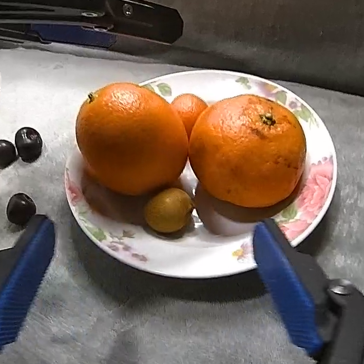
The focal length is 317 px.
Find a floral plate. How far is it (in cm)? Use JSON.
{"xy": [201, 260], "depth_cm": 15.2}
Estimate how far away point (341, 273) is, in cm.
14.7
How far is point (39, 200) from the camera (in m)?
0.23
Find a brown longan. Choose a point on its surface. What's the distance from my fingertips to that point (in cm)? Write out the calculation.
Where the fingertips would meet: at (153, 225), depth ≈ 12.9 cm
Brown longan: at (168, 209), depth ≈ 17.6 cm
Ahead = object depth − fingertip depth = 17.6 − 12.9 = 4.7 cm
Right of the fingertips ≈ 0.9 cm
Down from the fingertips ≈ 0.4 cm
Straight-line distance = √(ahead² + right² + down²) = √(4.7² + 0.9² + 0.4²) = 4.8 cm
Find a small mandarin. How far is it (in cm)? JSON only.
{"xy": [188, 112], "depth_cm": 21.0}
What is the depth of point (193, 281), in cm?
16.4
